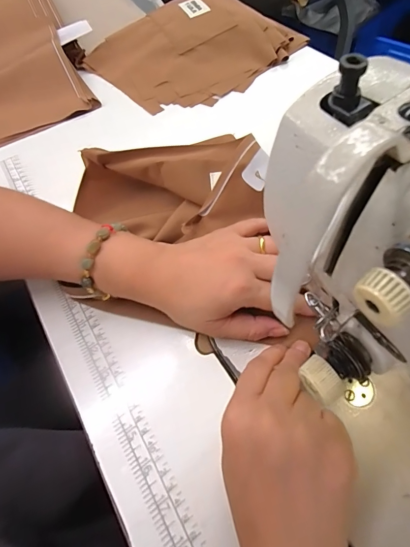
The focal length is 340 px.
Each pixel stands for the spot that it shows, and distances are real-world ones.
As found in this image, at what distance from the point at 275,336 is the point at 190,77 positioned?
414 mm

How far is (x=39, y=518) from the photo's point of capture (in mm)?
393

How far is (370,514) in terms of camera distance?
25.2 cm

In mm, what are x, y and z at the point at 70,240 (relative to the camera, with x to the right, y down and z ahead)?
(-113, -34, 299)

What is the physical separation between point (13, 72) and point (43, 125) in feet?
0.446

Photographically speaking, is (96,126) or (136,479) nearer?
(136,479)

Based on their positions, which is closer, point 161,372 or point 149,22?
point 161,372

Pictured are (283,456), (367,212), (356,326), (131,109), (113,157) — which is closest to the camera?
(367,212)

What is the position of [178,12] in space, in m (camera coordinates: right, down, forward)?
(-0.046, -0.463, 0.519)

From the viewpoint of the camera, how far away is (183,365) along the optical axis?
1.020 feet

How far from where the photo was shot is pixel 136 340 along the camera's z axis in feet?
1.067

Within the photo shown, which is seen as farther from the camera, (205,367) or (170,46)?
(170,46)

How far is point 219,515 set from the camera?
26.5cm

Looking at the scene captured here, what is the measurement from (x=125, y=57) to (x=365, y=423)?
599 millimetres

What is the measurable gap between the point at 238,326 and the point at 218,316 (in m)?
0.020

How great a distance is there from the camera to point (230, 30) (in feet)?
1.592

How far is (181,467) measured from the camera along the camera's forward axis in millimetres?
279

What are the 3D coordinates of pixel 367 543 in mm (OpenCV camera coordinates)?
(104, 162, 245)

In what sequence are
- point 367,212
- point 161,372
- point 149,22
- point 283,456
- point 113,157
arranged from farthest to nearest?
point 149,22
point 113,157
point 161,372
point 283,456
point 367,212

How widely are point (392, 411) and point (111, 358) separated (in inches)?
8.99

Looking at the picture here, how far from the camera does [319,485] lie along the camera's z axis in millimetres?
204

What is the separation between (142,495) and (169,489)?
0.018 m

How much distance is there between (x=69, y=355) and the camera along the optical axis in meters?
0.326
